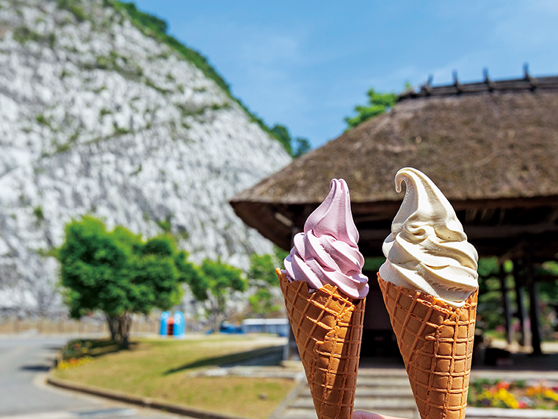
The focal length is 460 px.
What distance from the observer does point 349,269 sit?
8.46 feet

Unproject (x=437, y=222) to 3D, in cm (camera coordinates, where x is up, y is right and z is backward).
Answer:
(-7, 85, -247)

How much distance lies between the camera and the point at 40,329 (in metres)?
41.4

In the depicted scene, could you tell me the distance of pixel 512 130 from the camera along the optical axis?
460 inches

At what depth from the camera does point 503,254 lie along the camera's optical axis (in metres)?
15.9

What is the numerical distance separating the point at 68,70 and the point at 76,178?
1688cm

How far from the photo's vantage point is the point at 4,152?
165ft

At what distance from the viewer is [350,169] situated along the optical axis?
11.2 m

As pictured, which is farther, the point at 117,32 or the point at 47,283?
the point at 117,32

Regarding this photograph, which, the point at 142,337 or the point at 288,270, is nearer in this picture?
the point at 288,270

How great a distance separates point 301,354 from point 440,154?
378 inches

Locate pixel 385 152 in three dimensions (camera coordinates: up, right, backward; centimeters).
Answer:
(143, 269, -1158)

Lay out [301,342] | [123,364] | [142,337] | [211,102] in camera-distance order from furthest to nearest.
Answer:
[211,102] > [142,337] > [123,364] > [301,342]

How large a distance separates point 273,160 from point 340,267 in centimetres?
6750

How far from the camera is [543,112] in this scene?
40.4 ft

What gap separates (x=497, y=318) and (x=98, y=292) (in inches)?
820

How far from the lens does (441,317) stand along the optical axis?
2.28 m

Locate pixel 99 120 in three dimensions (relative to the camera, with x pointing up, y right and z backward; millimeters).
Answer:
(11262, -22664, -58062)

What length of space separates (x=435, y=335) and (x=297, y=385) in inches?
334

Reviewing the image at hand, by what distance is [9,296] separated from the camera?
4391cm

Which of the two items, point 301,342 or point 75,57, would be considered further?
point 75,57

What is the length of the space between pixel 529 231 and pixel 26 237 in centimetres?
4807

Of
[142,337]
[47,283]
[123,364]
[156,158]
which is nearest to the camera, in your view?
[123,364]
